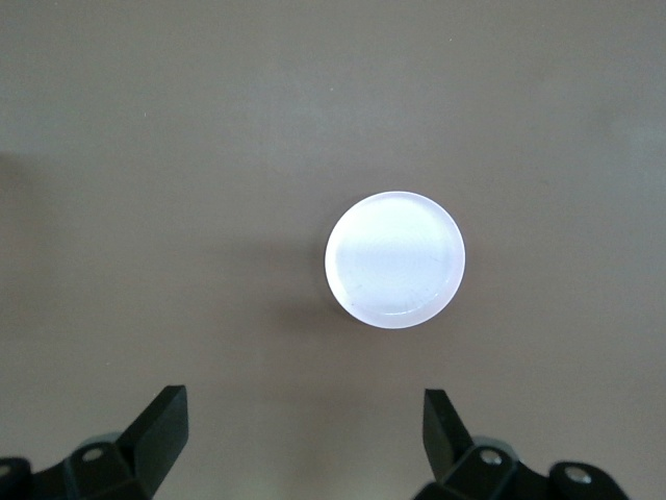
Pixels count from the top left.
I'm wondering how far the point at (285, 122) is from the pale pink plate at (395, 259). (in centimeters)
23.0

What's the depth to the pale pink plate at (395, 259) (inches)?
21.4

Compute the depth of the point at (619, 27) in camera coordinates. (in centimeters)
49.8

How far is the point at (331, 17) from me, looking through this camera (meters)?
0.494

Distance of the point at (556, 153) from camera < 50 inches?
yep

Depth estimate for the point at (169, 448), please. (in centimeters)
13.4

